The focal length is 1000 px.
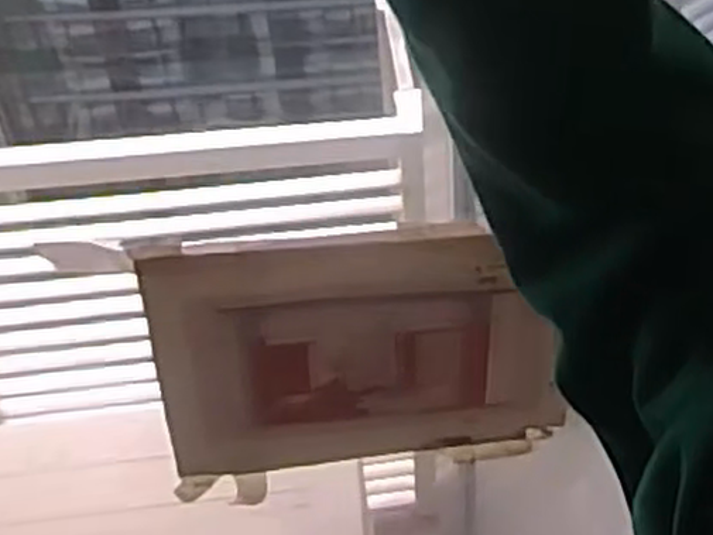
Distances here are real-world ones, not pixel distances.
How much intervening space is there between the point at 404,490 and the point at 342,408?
1.592m

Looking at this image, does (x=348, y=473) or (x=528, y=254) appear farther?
(x=348, y=473)

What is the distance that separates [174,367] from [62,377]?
1.468 metres

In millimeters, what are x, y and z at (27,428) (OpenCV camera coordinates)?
(-652, 324, 2116)

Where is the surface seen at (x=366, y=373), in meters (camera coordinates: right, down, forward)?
(0.008, 0.077, 0.727)

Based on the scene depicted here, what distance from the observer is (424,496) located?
2.323 m

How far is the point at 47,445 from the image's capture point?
6.999 ft

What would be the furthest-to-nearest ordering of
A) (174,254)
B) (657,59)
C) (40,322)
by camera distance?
(40,322), (174,254), (657,59)

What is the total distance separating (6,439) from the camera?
209.3 centimetres

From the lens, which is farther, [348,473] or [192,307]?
[348,473]

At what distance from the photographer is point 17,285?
1.989 metres

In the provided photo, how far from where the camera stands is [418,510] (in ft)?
7.751

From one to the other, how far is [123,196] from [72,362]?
1.290 ft

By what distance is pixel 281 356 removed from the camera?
0.716 meters

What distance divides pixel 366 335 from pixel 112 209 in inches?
51.30

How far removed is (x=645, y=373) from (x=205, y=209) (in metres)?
1.679

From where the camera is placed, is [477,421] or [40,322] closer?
[477,421]

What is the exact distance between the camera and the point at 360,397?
73.8 centimetres

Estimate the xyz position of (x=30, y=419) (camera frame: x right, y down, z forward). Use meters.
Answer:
(-0.647, 0.308, 2.119)

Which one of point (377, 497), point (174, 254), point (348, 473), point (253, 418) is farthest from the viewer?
point (377, 497)

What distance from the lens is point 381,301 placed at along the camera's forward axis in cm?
69.2

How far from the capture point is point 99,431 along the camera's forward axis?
215.6 cm

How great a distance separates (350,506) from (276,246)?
0.750 meters
